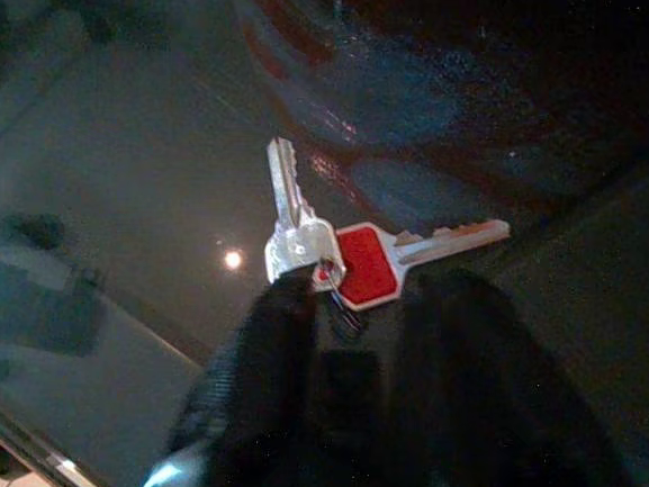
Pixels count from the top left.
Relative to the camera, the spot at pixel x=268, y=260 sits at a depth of 116 millimetres.
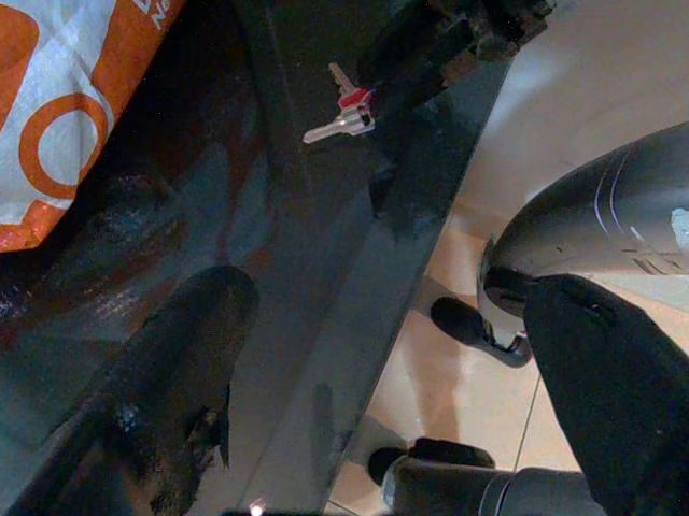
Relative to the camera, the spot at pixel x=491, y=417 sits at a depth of 806 millimetres.
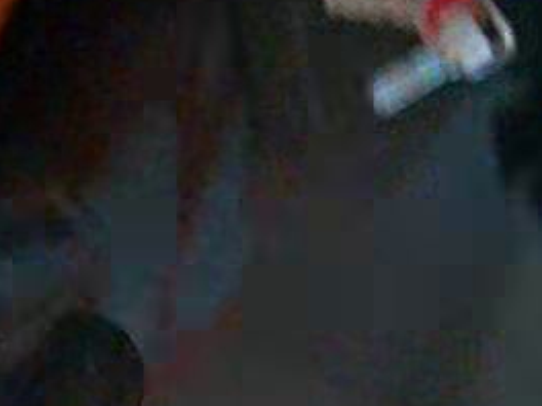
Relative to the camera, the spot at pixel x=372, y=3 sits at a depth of 272 millimetres.
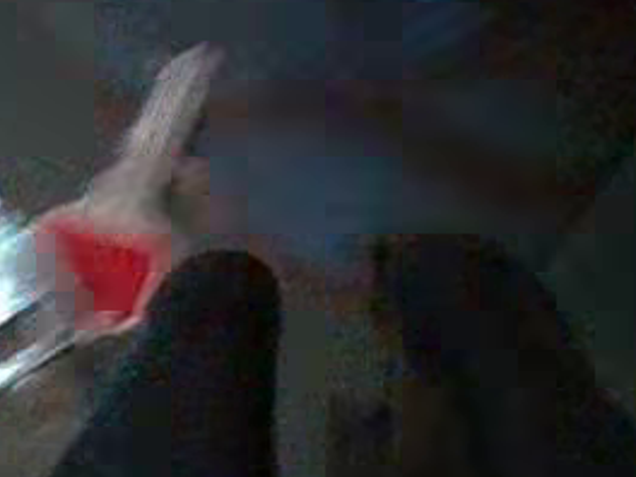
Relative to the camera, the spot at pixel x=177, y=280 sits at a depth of 91 millimetres.
